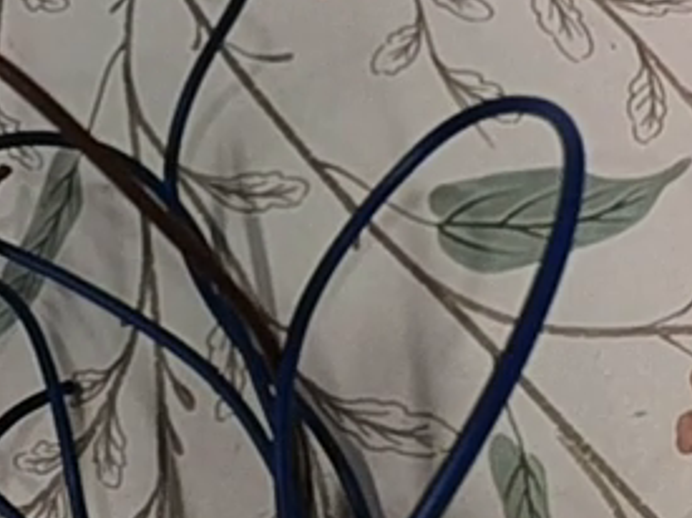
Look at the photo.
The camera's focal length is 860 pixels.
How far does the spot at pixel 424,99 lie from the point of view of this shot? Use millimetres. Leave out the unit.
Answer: 116
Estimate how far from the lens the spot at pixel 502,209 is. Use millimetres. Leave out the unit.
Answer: 111
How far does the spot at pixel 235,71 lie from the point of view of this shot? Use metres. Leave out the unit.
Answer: 0.121
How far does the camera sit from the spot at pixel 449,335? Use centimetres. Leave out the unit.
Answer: 10.9
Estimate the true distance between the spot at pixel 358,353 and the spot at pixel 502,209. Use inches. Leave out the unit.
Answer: 1.0
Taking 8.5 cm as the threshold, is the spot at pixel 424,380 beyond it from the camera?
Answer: Yes.
